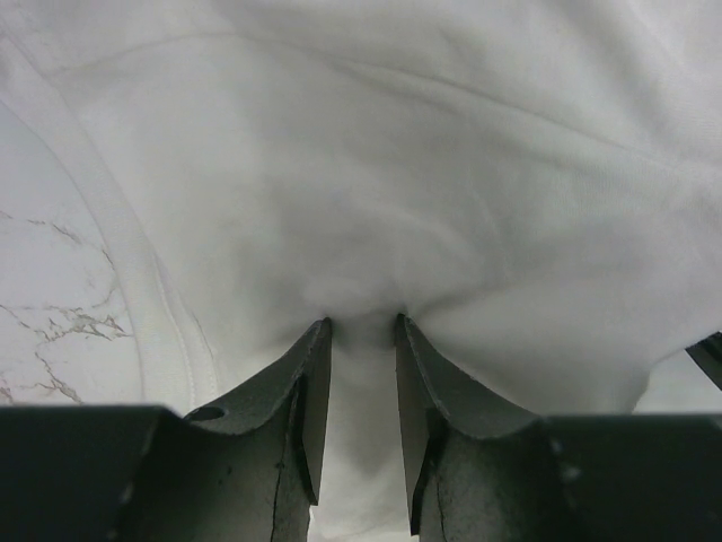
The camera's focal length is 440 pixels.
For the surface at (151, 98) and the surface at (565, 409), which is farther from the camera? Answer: The surface at (565, 409).
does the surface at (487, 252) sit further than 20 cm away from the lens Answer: No.
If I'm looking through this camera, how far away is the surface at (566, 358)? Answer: Approximately 14.7 cm.
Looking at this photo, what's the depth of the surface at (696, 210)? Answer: Approximately 12.7 cm.
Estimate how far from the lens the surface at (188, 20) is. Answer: Approximately 11.9 cm.
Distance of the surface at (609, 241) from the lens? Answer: Approximately 13.2 cm.
